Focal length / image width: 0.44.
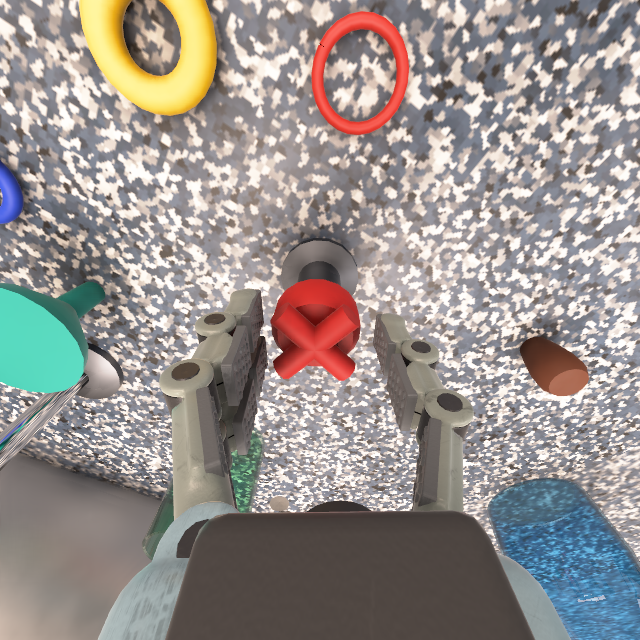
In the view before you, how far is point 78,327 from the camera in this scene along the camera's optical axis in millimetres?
167

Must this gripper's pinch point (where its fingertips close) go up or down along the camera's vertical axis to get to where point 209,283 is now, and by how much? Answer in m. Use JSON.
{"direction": "up", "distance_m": 0.034}

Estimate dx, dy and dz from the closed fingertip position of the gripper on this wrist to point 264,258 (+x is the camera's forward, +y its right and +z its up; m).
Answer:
(0.056, -0.037, 0.050)

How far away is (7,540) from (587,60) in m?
0.534

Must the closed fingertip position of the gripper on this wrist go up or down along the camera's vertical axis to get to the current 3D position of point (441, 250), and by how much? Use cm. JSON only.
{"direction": "up", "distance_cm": 5.4}

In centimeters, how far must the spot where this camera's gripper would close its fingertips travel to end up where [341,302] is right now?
2.1

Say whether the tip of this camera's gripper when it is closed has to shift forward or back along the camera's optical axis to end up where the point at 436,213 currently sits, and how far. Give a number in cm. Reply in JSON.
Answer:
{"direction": "forward", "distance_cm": 3.8}

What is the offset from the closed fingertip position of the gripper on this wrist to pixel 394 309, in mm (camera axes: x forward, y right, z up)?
(73, 54, 16)

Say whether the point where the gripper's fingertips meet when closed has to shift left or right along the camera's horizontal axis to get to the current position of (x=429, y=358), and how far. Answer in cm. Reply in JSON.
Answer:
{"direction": "right", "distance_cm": 4.2}

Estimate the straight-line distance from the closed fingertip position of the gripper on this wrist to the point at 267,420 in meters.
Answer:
0.170

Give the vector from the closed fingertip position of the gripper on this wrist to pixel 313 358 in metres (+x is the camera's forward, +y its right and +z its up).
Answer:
(-0.008, -0.003, -0.009)

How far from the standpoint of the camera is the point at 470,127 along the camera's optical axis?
6.33 inches

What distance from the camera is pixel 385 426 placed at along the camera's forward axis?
0.932 ft

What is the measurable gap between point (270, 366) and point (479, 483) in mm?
266

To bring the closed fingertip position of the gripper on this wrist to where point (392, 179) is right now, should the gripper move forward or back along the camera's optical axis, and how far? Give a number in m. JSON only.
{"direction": "forward", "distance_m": 0.029}

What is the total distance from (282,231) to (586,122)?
17.4 cm

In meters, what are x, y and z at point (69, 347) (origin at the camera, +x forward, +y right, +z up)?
(0.163, -0.135, -0.015)

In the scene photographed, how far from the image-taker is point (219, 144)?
16.8 cm

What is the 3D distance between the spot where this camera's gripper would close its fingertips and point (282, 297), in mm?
27

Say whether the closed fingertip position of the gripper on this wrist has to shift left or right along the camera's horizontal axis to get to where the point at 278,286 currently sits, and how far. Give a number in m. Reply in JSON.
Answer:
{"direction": "left", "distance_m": 0.029}
